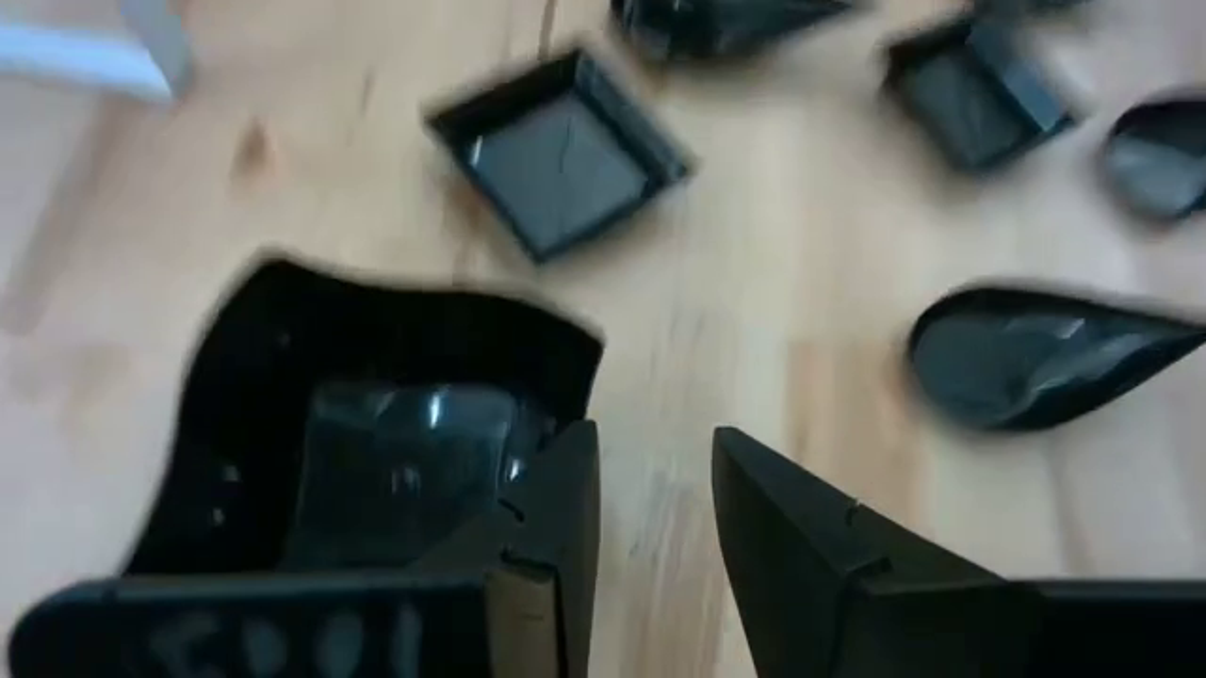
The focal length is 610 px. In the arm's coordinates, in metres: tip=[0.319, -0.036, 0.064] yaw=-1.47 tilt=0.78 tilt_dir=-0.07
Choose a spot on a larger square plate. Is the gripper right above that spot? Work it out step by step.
Larger square plate: at (321, 415)
Going straight down, the gripper lands at: (611, 504)
Error right in the image: about -0.071 m
Error up in the image: about 0.014 m
Image right, in the arm's axes = (cos(yaw), sin(yaw)) = (cos(-1.47), sin(-1.47)) = (0.101, -0.995)
Image up, in the arm's axes = (-sin(yaw), cos(yaw)) = (0.995, 0.101)
Move = error right * image right + error up * image up = -0.071 * (0.101, -0.995) + 0.014 * (0.995, 0.101) = (0.007, 0.072) m
Target = tip + move = (0.319, -0.036) + (0.007, 0.072) = (0.326, 0.036) m
Distance to move = sqrt(0.007^2 + 0.072^2) = 0.072 m
Lined up (within 0.02 m)? 0.072 >= 0.02, so no
